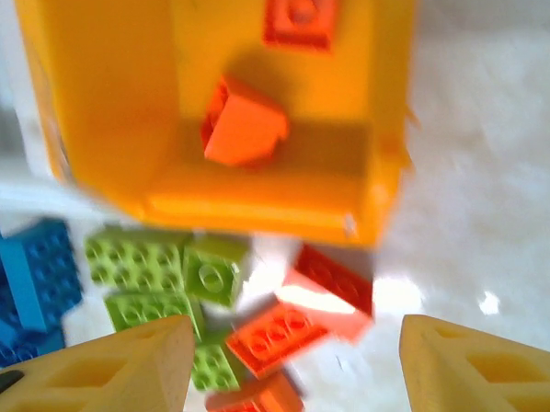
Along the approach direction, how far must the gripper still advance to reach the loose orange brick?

~0.091 m

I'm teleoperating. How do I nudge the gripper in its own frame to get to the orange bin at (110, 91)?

0.073 m to the left / 0.048 m up / 0.077 m forward

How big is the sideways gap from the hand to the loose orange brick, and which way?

0.011 m to the left

